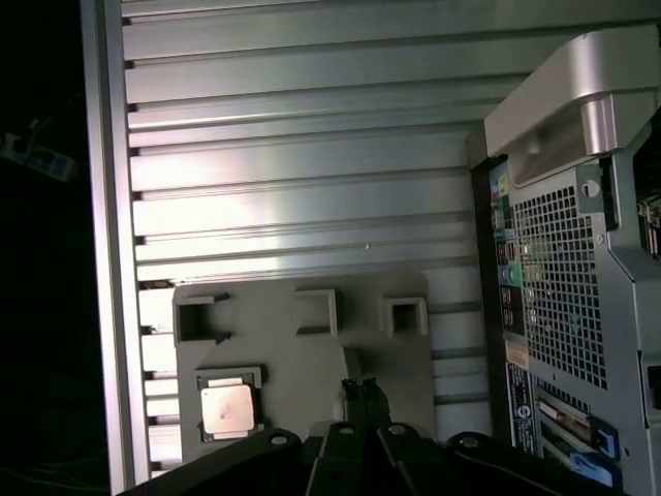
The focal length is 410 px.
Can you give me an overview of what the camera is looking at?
The camera looks down on a ribbed metal surface with a grey plate holding a square metal-topped chip. A silvery computer case stands on the right, and the dark gripper reaches in from the bottom. The area to the left of the metal surface is very dark.
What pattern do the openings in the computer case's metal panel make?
They form a regular grid of small holes.
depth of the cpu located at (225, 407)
Its depth is about 34 cm.
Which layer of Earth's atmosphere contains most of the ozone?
The stratosphere
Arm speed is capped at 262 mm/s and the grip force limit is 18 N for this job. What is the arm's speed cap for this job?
The arm's speed is capped at 262 mm/s.
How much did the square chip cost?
I can't tell what it cost from a photo.
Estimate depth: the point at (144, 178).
About 36 cm.
